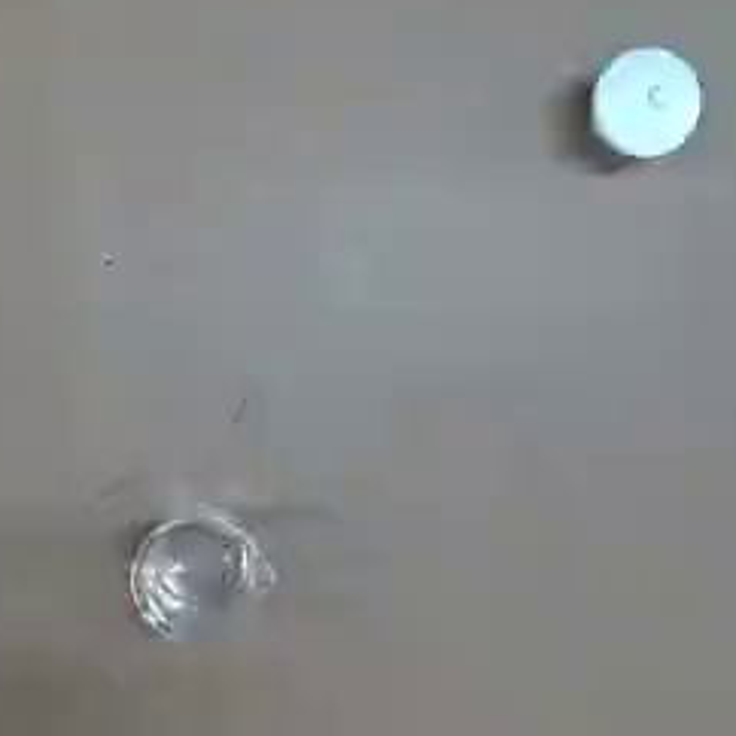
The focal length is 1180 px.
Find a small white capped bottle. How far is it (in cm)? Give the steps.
Location: (643, 98)
Edges: (588, 103), (704, 103)
Apparent size = 704 - 588 = 116 px
Physical size ≈ 5.4 cm
Distance = focal length * physical size / apparent size = 1180 * 5.4 / 116 = 54.9 cm
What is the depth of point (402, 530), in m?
0.602
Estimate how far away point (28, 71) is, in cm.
59.9
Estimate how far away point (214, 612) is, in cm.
60.5
